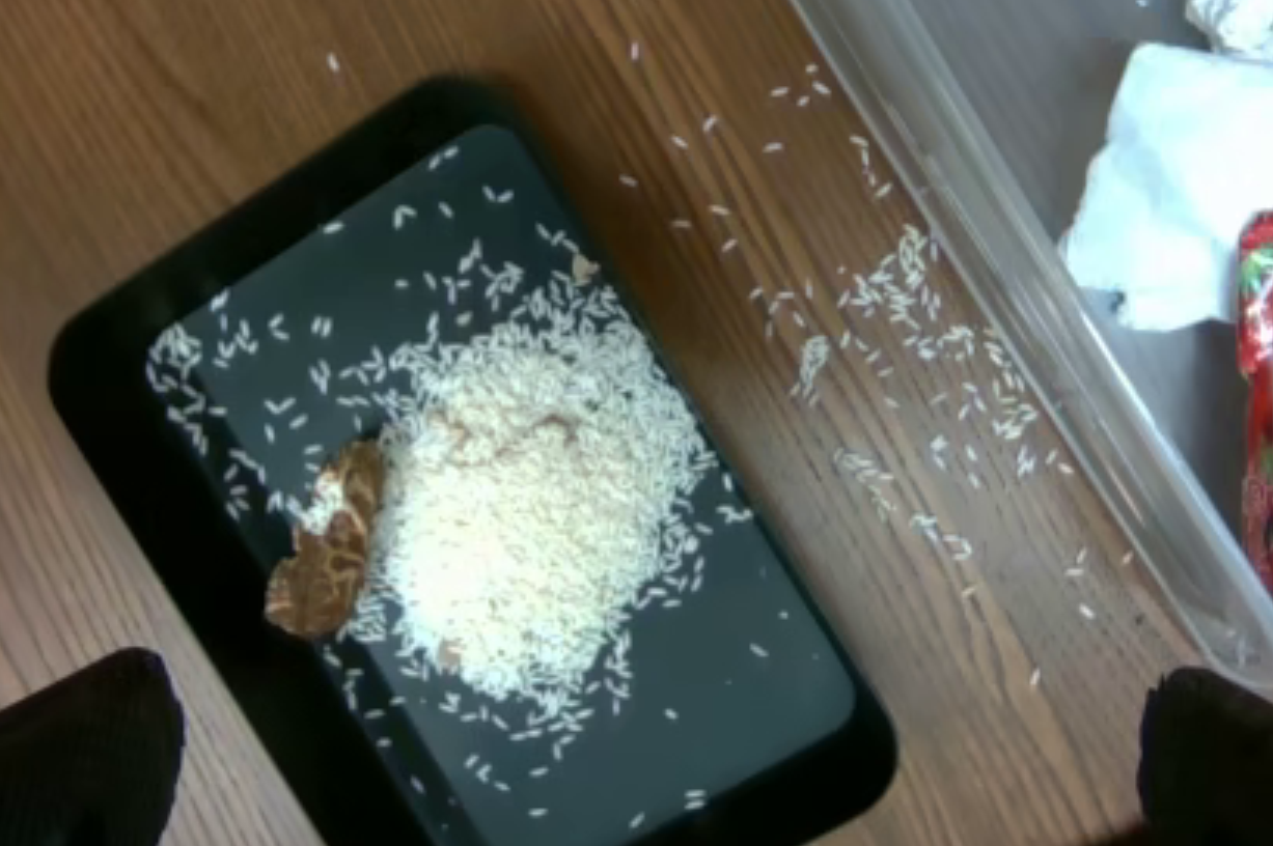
Does the right side of the frame lie nearer to the brown food scrap located at (322, 576) than the left side does?
A. yes B. no
B
If the photo were rotated a quarter turn counterclockwise, would the brown food scrap located at (322, 576) end up nearer the bottom or top?
A. bottom B. top
A
